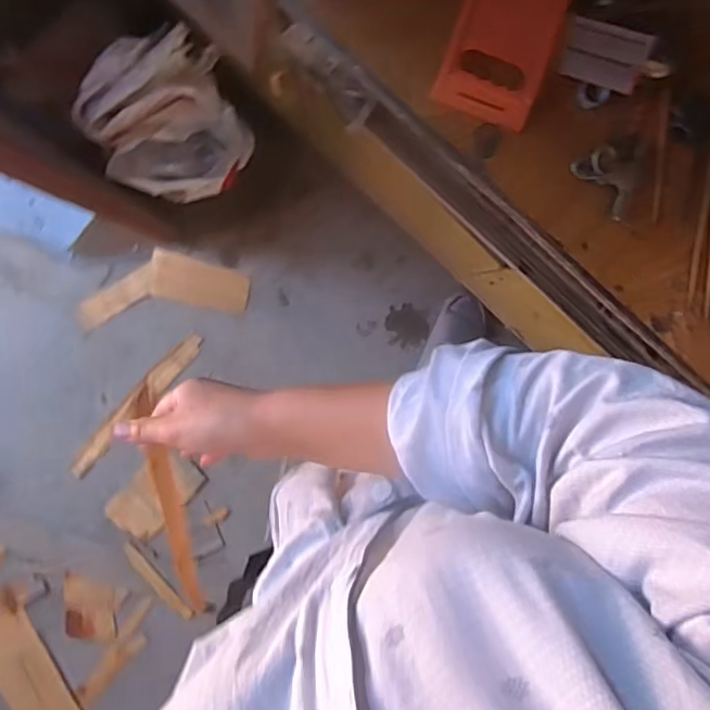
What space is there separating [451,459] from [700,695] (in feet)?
0.625

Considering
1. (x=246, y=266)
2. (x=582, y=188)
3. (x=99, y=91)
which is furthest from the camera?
(x=246, y=266)

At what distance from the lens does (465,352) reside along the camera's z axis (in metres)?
0.373

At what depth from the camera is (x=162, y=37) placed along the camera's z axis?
42.24 inches

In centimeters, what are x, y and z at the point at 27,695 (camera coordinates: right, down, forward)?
(-82.4, 85.8, 155.4)

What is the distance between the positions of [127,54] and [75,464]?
38.03 inches

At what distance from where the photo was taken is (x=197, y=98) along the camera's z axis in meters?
1.144

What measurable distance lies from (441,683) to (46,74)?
1.516 meters

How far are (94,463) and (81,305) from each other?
0.397 m

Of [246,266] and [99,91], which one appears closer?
[99,91]

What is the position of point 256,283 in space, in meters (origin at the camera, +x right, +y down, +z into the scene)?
(-0.235, -0.171, 1.464)

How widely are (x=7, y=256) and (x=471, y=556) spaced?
149.7 centimetres

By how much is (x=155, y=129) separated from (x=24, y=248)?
0.517 m

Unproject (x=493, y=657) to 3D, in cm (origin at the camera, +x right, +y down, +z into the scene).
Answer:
(4.7, 10.4, 20.6)

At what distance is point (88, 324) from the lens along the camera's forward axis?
4.839 feet

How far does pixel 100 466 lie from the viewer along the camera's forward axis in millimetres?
1550

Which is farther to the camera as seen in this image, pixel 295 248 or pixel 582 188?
pixel 295 248

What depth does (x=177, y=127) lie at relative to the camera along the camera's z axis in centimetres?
114.9

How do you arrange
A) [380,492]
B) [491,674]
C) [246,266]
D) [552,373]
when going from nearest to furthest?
[491,674], [552,373], [380,492], [246,266]

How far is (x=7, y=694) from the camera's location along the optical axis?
1.532m

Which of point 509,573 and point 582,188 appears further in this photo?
point 582,188

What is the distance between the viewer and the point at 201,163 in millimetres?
1120

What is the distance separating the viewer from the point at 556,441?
1.042ft
